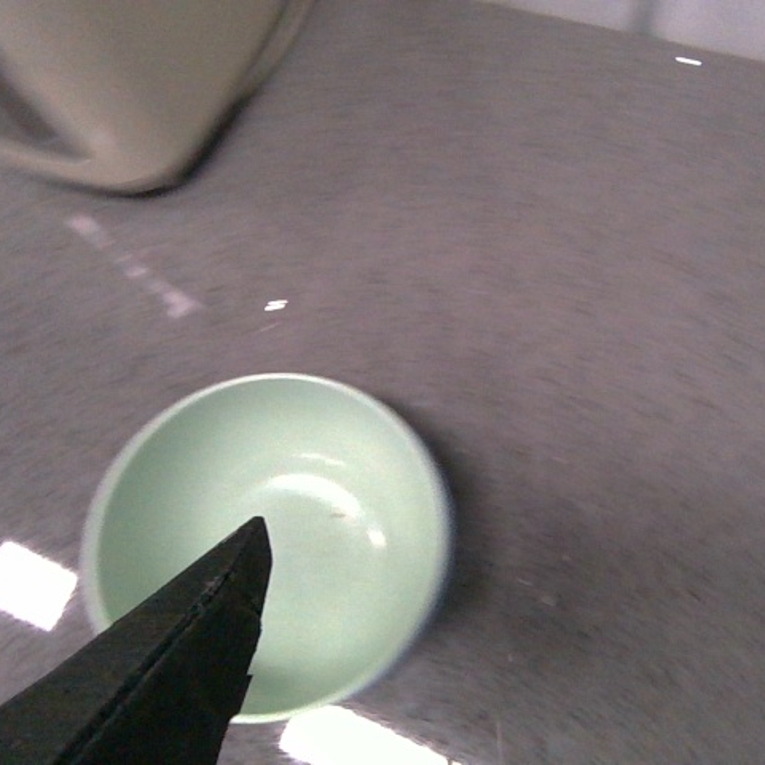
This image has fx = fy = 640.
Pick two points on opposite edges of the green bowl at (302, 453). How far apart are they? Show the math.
Physical size ≈ 14.1 cm
Edges: (128, 443), (415, 633)
Size in the image = √((415 − 128)² + (633 − 443)²) = 344 px
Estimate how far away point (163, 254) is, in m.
0.395
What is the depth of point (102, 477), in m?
0.334
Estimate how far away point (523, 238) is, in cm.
37.6
